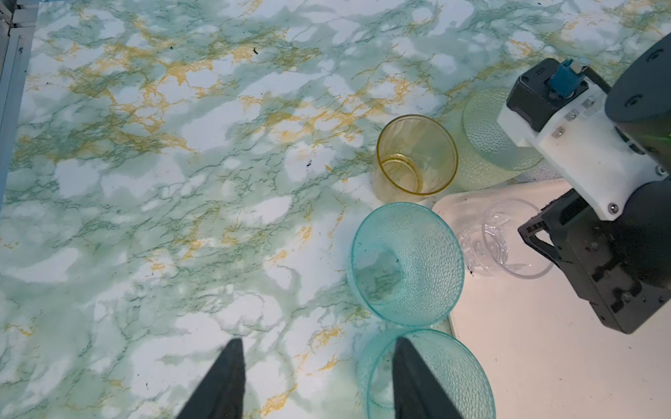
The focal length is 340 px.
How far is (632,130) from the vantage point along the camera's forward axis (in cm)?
13.6

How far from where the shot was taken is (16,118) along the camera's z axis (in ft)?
1.187

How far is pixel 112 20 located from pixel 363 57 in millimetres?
324

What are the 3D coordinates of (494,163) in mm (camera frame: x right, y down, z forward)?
(131, -37, 289)

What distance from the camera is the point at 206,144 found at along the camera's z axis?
14.56 inches

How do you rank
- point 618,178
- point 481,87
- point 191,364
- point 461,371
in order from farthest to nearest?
point 481,87, point 191,364, point 461,371, point 618,178

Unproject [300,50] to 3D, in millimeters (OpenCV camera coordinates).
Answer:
(-44, -189, 409)

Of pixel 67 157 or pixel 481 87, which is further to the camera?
pixel 481 87

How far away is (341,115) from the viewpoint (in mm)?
394

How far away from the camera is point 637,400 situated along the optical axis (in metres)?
0.353

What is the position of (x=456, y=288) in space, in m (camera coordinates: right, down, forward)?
(0.082, 0.048, 0.249)

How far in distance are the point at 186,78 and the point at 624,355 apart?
530mm

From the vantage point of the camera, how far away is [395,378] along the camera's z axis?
3.95 inches

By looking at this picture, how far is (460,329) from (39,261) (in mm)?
413

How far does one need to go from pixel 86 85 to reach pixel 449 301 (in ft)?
1.430

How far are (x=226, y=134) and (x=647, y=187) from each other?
35.2 centimetres

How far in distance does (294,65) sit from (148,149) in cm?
19.3

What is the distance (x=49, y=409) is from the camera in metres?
0.305

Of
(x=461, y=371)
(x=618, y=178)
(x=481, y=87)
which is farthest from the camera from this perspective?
(x=481, y=87)

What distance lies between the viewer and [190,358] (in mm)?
325

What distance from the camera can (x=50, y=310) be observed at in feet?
1.051

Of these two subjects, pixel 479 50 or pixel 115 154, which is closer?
pixel 115 154
